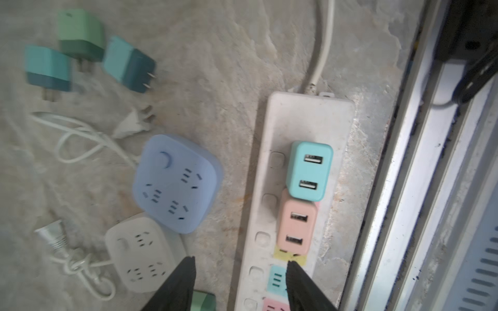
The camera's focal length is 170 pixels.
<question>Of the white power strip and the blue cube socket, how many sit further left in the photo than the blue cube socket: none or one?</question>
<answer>none</answer>
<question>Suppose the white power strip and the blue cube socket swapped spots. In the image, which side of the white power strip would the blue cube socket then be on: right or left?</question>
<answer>right</answer>
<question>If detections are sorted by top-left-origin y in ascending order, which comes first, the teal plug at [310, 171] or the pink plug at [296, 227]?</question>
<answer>the teal plug</answer>
